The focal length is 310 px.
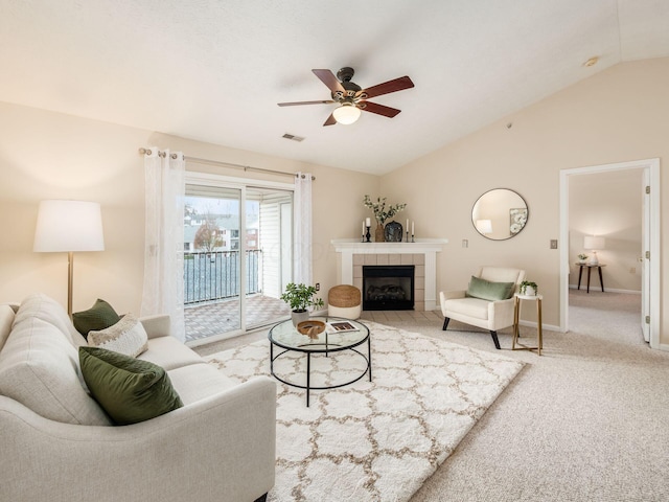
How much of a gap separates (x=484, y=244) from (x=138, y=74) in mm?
4555

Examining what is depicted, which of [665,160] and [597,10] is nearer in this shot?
[597,10]

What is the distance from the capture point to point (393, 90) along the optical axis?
2365 millimetres

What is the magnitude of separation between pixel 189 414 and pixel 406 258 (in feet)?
14.2

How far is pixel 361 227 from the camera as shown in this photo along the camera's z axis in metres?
5.62

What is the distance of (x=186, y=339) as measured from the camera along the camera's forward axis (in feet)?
11.8

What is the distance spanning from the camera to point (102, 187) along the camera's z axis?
9.57 feet

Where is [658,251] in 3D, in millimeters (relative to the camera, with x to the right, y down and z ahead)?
(3491, 6, 3350)

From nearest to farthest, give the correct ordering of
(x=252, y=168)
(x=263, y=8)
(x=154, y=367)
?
(x=154, y=367) < (x=263, y=8) < (x=252, y=168)

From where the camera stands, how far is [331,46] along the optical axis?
2.47 m

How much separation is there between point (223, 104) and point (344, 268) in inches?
117

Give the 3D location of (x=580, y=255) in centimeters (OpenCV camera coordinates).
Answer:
(536, 10, 676)

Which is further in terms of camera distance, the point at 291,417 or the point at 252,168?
the point at 252,168

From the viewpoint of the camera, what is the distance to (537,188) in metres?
4.11

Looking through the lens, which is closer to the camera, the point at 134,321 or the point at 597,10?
the point at 134,321

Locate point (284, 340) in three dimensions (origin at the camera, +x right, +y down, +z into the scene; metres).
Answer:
(-0.41, 0.75, 2.59)

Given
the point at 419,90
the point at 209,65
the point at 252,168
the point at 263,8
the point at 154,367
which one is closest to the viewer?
the point at 154,367

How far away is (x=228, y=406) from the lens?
4.32 ft

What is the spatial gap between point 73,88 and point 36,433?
2648mm

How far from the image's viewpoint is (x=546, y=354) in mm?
3268

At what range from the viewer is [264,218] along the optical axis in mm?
5449

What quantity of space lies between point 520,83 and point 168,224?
4.21m

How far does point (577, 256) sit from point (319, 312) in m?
6.00
